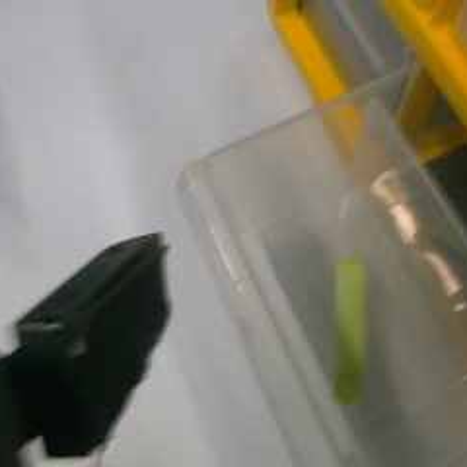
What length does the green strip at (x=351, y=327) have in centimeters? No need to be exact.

Roughly 7 cm at its longest.

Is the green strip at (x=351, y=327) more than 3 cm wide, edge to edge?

No

